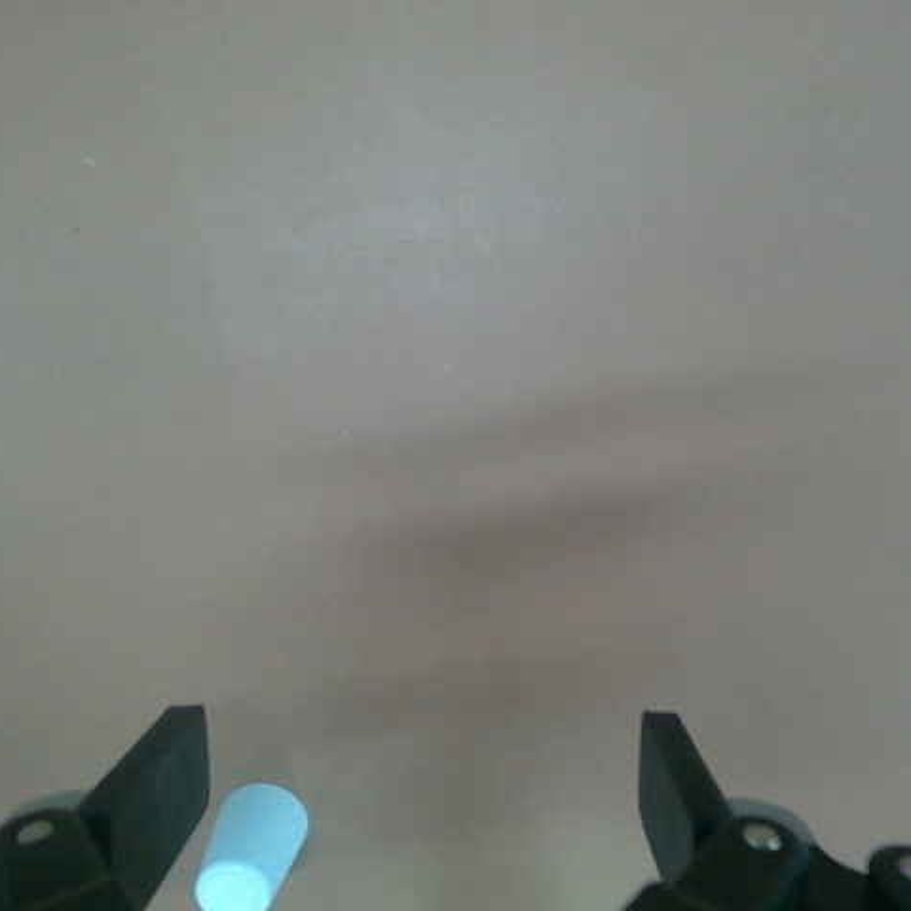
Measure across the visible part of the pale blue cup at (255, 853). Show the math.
Real size ~ 6.7 cm
Endpoints: (211, 837), (291, 867)
Size in pixels = sqrt((291 - 211)**2 + (867 - 837)**2) = 85 px
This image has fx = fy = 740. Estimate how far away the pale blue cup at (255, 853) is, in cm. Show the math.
Distance from the camera = focal length * real size / size in pixels = 740 * 6.7 / 85 = 58.3 cm
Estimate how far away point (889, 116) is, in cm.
51.4
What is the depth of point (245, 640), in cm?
59.4
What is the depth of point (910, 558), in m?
0.580
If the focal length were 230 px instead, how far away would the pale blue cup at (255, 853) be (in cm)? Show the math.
Distance from the camera = focal length * real size / size in pixels = 230 * 6.7 / 85 = 18.1 cm
